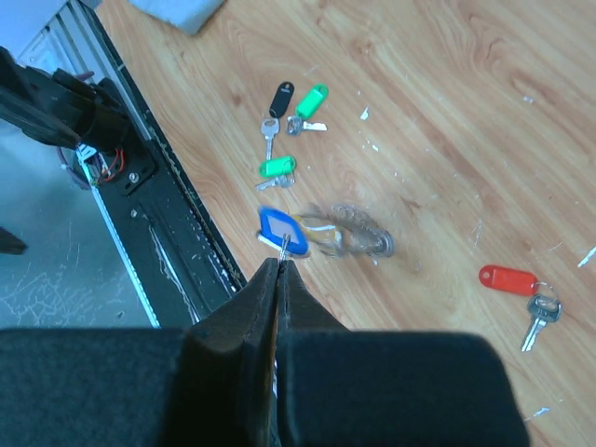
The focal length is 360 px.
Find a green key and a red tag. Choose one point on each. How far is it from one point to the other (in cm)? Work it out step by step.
Green key: at (284, 165), depth ≈ 43.3 cm
Red tag: at (501, 278), depth ≈ 33.4 cm
Difference in the image plane ≈ 23.7 cm
Depth difference = 43.3 − 33.4 = 9.9 cm
Straight-line distance = √(difference in the image plane² + depth difference²) = √(23.7² + 9.9²) = 25.7 cm
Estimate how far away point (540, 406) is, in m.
0.313
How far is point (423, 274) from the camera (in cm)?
36.3
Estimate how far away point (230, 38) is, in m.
0.498
